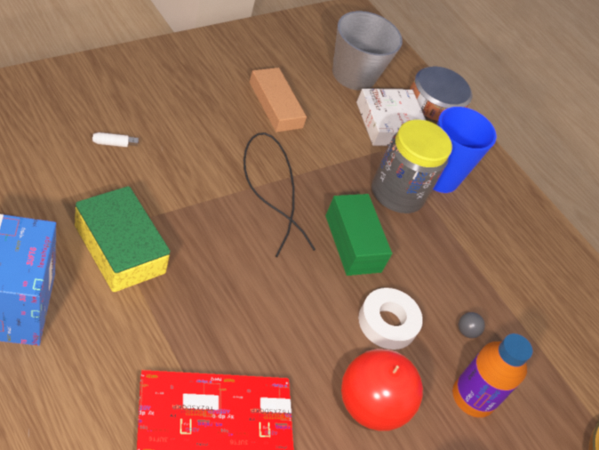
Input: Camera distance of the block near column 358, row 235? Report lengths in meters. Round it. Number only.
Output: 0.94
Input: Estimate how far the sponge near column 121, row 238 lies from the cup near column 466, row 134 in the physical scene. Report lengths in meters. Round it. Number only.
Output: 0.47
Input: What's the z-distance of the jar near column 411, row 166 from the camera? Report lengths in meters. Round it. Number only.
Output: 0.96
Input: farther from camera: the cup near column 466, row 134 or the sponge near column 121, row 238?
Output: cup
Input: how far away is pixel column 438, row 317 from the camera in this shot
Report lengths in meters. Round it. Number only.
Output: 0.94
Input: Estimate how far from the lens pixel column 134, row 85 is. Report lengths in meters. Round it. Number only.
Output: 1.06
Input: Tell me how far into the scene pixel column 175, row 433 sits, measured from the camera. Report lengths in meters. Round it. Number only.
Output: 0.77
